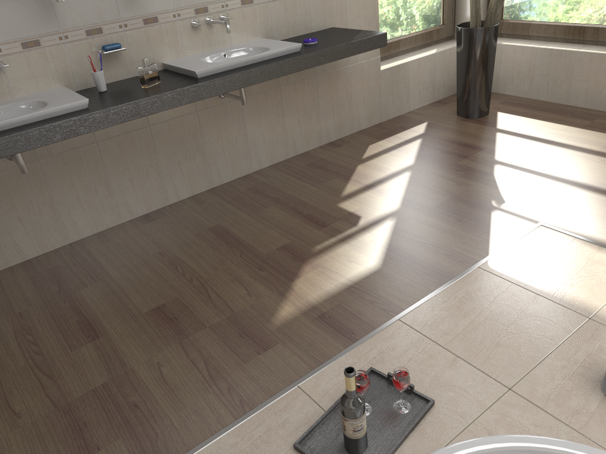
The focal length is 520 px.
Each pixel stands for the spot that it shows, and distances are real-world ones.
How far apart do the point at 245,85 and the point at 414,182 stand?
3.74 feet

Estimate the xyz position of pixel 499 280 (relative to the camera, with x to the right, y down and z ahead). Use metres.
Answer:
(0.83, 0.23, 2.21)

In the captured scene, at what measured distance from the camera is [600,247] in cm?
233

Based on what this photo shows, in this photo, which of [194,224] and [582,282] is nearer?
[582,282]

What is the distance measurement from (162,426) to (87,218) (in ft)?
5.13

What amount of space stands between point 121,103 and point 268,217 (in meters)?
0.98

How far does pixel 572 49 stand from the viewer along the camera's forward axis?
3794 mm

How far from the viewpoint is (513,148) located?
11.1 ft

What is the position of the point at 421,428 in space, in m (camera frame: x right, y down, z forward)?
(0.36, 0.62, 1.61)

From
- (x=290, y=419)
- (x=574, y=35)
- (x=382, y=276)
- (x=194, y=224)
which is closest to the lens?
(x=290, y=419)

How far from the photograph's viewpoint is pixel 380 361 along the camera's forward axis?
1.88m

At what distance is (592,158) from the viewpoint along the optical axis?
312 centimetres

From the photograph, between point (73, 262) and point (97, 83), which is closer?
point (97, 83)

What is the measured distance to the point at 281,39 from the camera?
3285 mm

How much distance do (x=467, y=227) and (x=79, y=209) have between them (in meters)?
2.06

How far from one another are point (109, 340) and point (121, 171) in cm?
114

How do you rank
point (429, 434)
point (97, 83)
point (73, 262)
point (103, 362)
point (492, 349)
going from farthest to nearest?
point (73, 262) → point (97, 83) → point (103, 362) → point (492, 349) → point (429, 434)

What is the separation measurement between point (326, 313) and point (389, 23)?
2.76 meters

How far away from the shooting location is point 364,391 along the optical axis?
1.61 metres

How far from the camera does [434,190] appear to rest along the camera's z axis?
2.98 meters

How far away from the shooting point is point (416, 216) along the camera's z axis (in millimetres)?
2747

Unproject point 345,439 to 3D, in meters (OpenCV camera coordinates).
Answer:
(0.12, 0.63, 1.54)

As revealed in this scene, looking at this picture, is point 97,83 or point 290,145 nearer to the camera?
point 97,83
